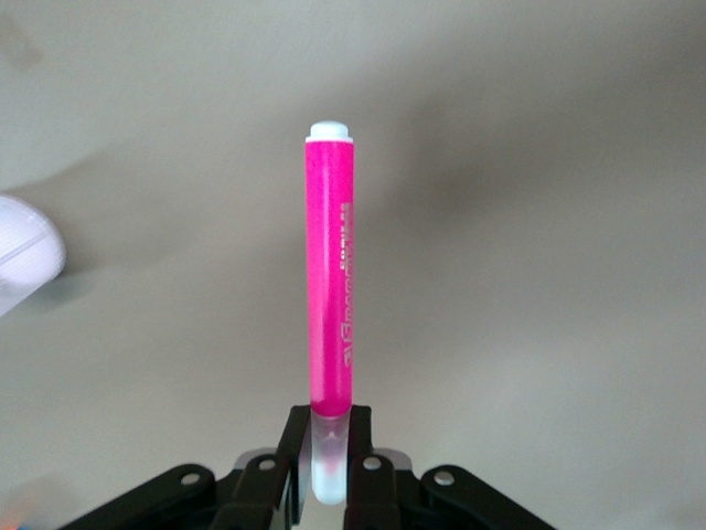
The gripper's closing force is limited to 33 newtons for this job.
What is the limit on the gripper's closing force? The closing force is limited to 33 newtons.
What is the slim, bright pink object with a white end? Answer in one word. Marker
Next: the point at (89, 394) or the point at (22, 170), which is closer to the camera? The point at (22, 170).
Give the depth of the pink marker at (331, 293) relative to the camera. 5.2 in.
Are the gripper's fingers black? Yes, the gripper's fingers are black.
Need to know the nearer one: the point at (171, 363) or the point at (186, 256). The point at (186, 256).
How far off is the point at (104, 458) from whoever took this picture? 19.2 in.
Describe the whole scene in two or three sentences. A black robotic gripper holds a bright pink marker upright, with its clear cap end between the fingers. Behind it is a plain, pale grey surface with soft shadows. A rounded white object is partly visible at the left edge.
